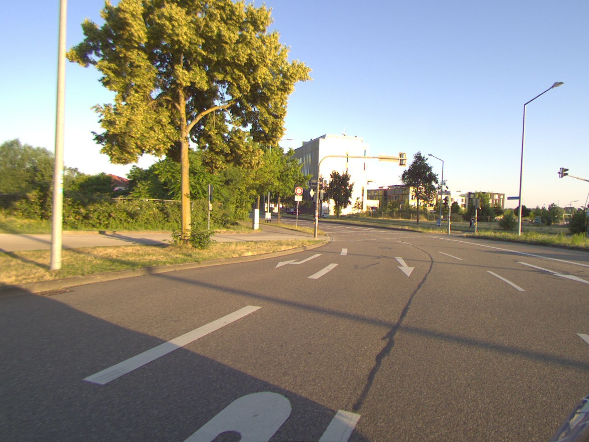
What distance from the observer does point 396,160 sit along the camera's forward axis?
26.2m

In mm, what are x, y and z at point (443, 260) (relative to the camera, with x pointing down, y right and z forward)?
(1314, 5206, 12723)

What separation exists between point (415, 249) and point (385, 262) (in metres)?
5.54

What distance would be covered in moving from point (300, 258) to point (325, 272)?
119 inches

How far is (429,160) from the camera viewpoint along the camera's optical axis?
56010mm

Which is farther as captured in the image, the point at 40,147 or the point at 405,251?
the point at 40,147

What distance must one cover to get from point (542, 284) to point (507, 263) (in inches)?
158

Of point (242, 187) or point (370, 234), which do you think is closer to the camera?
point (370, 234)

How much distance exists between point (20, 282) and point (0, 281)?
0.28m

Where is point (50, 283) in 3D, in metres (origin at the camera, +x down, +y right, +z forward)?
(1.13, -4.59, 6.96)

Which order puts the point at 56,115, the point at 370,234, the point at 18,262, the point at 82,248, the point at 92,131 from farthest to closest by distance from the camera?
the point at 370,234 → the point at 82,248 → the point at 92,131 → the point at 18,262 → the point at 56,115

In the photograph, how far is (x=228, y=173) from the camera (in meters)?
30.6

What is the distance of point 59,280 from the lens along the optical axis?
7.13 metres

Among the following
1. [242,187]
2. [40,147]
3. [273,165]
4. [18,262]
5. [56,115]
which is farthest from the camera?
[40,147]

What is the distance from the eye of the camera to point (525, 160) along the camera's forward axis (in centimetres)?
2616

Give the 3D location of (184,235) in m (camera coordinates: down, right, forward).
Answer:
(0.49, -3.85, 12.89)

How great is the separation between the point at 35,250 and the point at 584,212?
5094 centimetres

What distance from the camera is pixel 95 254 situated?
10694mm

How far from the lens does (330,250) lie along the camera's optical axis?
1528 centimetres

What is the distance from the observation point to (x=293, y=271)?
9401 millimetres

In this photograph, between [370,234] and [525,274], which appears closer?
[525,274]

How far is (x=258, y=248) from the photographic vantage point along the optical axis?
46.2ft

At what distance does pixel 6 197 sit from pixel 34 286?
64.7 feet
